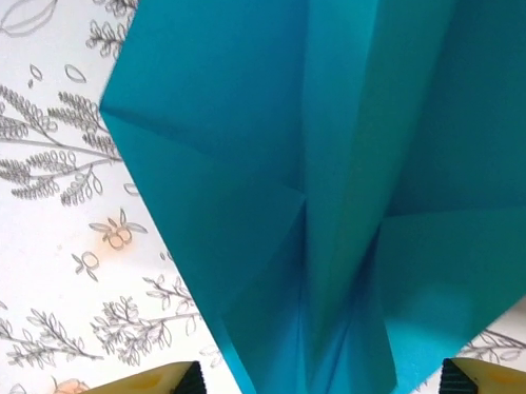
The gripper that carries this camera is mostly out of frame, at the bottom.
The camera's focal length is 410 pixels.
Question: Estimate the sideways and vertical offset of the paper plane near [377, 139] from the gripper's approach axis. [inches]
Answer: Right 0.4 in and up 2.1 in

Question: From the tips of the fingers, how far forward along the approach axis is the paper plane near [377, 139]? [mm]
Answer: 8 mm

